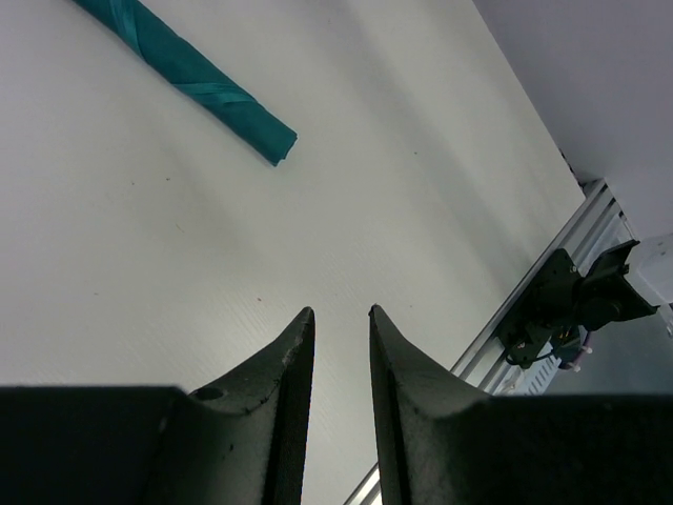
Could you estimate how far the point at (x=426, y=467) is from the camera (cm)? That's 5.9 centimeters.
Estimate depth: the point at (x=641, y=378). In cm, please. It's 68.0 centimeters away.
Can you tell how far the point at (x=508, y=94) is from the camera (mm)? Around 638 millimeters.
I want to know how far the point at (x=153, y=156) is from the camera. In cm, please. 36.4 centimeters, roughly.
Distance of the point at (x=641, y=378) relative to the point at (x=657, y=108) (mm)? ~432 millimeters
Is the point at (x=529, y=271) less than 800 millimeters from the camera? yes
